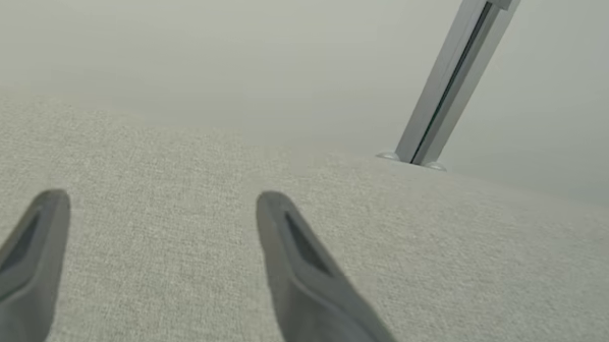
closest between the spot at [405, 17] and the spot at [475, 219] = spot at [475, 219]
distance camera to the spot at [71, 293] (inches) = 9
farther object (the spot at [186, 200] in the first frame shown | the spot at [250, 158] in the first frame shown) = spot at [250, 158] in the first frame shown
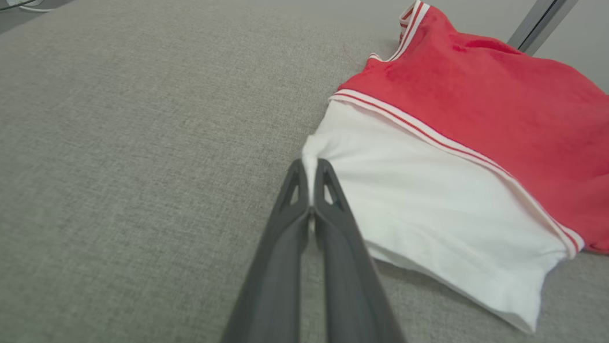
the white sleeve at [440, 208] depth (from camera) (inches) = 6
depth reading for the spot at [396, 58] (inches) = 10
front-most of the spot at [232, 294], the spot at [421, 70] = spot at [232, 294]
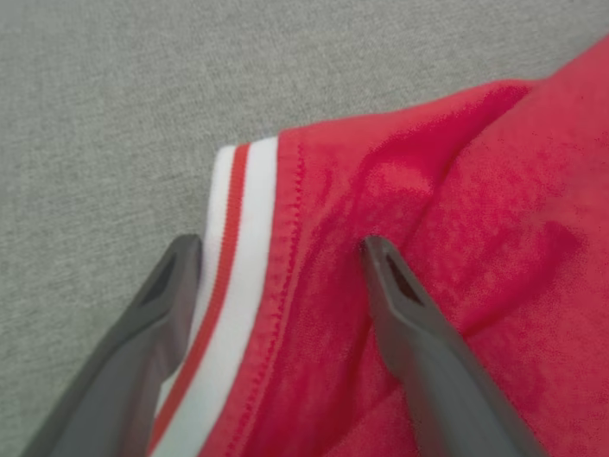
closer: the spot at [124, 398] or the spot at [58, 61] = spot at [124, 398]
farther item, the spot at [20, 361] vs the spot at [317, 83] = spot at [317, 83]
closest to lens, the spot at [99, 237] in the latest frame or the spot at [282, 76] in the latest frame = spot at [99, 237] in the latest frame
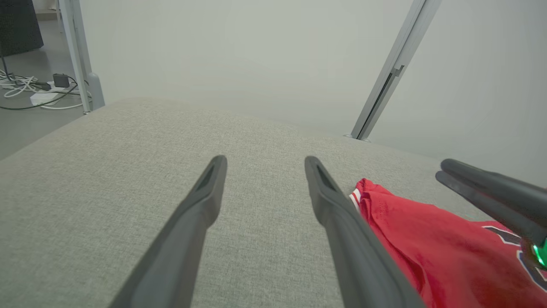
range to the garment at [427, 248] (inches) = 8
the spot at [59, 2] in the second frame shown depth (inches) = 34
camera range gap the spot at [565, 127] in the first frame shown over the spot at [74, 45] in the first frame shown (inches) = 5
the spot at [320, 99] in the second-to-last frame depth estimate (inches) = 5
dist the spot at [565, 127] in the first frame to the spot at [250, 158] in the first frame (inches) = 22
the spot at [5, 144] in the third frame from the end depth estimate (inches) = 6
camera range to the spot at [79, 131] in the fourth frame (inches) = 12
